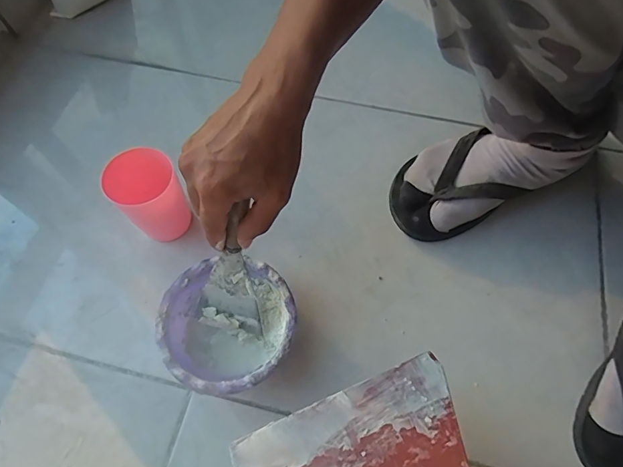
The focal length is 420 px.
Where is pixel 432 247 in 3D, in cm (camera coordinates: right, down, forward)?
(14.0, 1.6, 48.6)

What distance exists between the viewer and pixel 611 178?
20.92 inches

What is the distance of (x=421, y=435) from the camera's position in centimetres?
29.6

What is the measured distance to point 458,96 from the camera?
1.917 feet

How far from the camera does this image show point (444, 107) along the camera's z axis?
1.886 ft

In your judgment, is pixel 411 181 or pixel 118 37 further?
pixel 118 37

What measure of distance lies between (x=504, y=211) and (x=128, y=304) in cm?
43.8

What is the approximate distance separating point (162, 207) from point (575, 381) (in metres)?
0.452

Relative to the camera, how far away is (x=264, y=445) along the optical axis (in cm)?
31.2

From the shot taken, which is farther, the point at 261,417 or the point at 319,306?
the point at 319,306

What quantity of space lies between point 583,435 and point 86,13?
0.844m

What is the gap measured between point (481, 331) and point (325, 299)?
6.66 inches

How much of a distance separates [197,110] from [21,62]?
0.897 feet

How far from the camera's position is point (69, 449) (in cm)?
39.7

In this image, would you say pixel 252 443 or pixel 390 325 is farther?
pixel 390 325

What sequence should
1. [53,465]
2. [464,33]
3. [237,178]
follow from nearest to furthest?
[464,33]
[237,178]
[53,465]

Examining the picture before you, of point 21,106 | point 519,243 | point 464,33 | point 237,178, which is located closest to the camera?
point 464,33

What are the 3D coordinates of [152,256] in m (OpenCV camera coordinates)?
(-0.180, 0.026, 0.477)

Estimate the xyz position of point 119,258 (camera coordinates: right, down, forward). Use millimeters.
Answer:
(-218, 28, 479)

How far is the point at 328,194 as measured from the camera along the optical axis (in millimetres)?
520

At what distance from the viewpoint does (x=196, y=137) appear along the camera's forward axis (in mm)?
312

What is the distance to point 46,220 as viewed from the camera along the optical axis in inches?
20.03

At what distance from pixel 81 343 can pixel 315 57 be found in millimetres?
369
